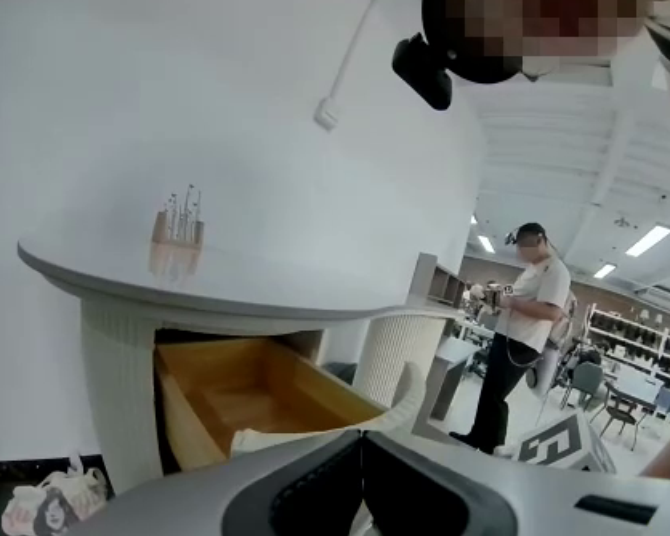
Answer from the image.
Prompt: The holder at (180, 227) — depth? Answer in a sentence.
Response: In camera coordinates, the holder at (180, 227) has a depth of 53.3 centimetres.

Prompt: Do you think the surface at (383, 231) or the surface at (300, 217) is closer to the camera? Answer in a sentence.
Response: Comparing how far the surface at (383, 231) and the surface at (300, 217) are from the camera, the nearer is the surface at (300, 217).

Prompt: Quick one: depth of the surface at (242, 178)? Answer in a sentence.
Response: The photo places the surface at (242, 178) at a depth of 72.1 centimetres.

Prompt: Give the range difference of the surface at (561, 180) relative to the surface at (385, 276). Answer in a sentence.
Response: From the camera, the surface at (561, 180) is more distant than the surface at (385, 276) by 83.9 centimetres.

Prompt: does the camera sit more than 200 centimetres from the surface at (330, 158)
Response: no

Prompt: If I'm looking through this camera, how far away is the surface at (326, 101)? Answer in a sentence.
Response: The surface at (326, 101) is at a depth of 82.7 centimetres.

